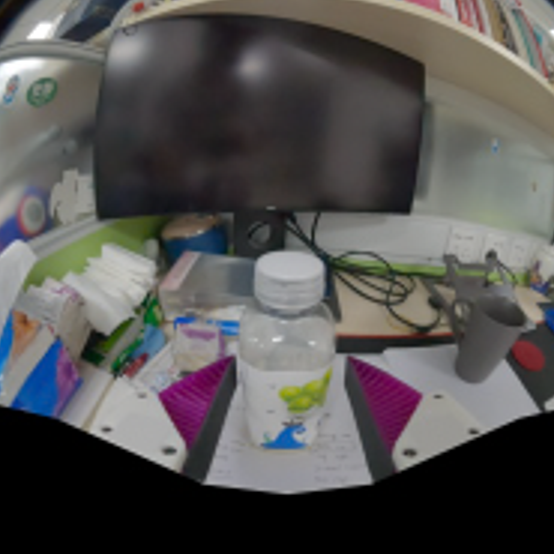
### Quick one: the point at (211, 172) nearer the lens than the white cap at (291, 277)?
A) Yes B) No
B)

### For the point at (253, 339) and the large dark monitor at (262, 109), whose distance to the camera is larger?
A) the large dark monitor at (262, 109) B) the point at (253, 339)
A)

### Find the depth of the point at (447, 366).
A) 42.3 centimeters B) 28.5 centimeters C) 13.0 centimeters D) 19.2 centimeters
B)

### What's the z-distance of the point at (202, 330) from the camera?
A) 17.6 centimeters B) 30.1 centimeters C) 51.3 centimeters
B)

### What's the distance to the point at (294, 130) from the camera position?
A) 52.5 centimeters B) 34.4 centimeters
B)

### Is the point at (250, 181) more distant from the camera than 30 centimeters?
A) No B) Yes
B)

